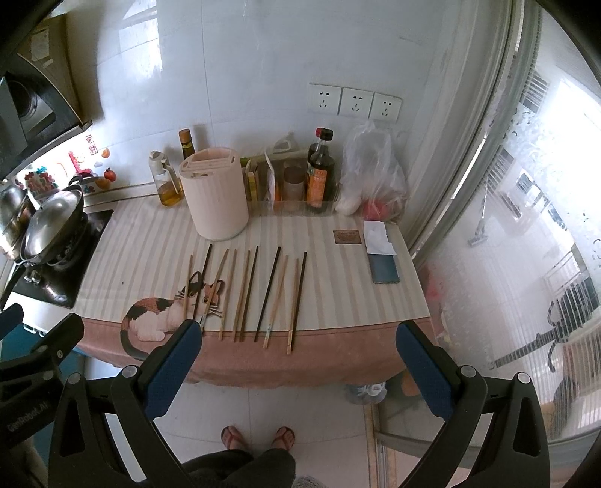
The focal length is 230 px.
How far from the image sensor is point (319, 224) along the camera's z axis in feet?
2.136

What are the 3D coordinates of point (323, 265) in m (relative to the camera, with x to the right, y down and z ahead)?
(0.061, 0.031, 0.569)

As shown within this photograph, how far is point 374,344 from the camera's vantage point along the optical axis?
45.3 cm

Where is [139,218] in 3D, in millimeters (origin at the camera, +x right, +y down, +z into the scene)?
(-540, -119, 639)

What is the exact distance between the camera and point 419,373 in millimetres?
82

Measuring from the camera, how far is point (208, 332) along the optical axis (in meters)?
0.451

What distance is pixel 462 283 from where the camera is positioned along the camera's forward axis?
525 millimetres

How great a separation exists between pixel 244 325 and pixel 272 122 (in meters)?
0.536

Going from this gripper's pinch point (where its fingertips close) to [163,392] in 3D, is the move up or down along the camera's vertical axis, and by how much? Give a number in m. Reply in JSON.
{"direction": "down", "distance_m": 0.019}

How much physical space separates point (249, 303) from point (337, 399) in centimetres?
89.4

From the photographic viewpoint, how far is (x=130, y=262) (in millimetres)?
537

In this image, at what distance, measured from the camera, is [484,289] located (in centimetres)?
43.9

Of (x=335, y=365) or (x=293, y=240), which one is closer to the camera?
(x=335, y=365)

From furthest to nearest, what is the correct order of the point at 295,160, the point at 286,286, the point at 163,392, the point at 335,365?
the point at 295,160 → the point at 286,286 → the point at 335,365 → the point at 163,392

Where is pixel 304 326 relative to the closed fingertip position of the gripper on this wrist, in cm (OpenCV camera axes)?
(1.0, 11.8, 34.5)

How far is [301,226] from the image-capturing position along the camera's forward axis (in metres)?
0.643

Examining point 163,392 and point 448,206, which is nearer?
point 163,392

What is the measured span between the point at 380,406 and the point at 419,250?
33.58 inches

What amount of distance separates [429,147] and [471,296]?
42.1cm

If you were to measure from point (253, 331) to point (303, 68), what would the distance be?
0.646m

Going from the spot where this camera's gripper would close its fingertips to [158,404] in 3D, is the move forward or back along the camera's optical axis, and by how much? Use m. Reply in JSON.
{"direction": "back", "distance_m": 0.066}

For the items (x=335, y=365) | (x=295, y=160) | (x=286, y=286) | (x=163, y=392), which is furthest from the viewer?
(x=295, y=160)

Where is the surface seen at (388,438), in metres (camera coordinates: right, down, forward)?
(0.416, 0.864, 0.757)

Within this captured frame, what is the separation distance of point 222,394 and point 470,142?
1439mm

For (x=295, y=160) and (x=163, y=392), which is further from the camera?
(x=295, y=160)

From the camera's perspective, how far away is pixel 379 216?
622mm

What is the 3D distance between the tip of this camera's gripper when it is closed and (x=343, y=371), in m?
0.393
